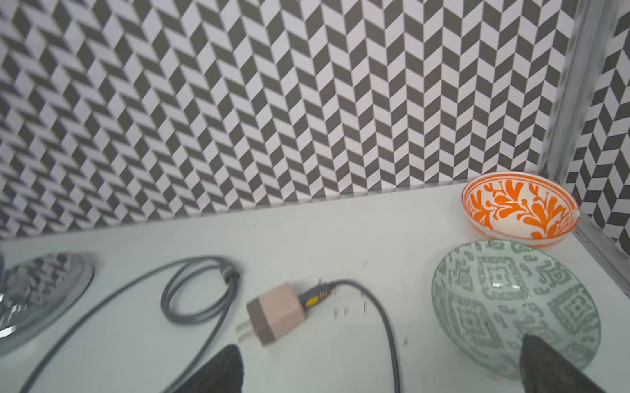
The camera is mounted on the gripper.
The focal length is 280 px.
Query: Please report the distance between the lens and the spot at column 440, row 148.
A: 24 cm B: 39 cm
Result: B
Query: What's nearer the camera in this picture, the pink charger located at column 278, row 313 or the spot at column 491, row 353?
A: the pink charger located at column 278, row 313 B: the spot at column 491, row 353
Result: B
Query: camera to the spot at column 543, row 264 longer than camera to the spot at column 471, row 141?
A: No B: Yes
Result: A
